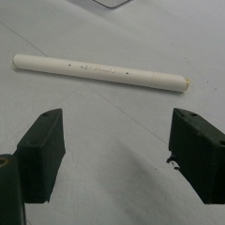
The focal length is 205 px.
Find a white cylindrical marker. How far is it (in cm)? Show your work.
Location: (99, 72)
Opposite edges: (12, 60), (188, 85)
Apparent size = sqrt((188 - 12)^2 + (85 - 60)^2) = 178 px
Physical size: about 14.6 cm
Depth = focal length * physical size / apparent size = 205 * 14.6 / 178 = 16.8 cm
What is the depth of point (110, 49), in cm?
19.8
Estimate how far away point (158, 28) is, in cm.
21.8
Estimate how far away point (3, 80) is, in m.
0.175
